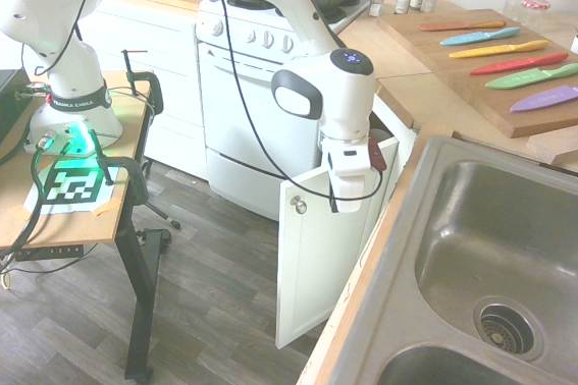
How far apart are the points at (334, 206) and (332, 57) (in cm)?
32.9
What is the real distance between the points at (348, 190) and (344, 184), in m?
0.014
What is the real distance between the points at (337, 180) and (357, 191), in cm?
3.9
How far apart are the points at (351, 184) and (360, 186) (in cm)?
1.6
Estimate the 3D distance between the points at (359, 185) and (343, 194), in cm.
3.0
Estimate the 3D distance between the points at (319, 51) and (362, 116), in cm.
14.7
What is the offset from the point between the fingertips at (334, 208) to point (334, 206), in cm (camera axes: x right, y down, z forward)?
-0.3, -0.7, -2.0
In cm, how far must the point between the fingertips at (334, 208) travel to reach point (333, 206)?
2.2
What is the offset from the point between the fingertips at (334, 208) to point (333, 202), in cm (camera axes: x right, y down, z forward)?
-0.6, -1.7, -3.2
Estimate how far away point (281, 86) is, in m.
0.660
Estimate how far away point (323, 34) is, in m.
0.727
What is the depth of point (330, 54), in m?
0.624
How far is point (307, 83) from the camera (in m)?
0.643
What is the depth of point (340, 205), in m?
0.688
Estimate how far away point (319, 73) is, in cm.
63.3
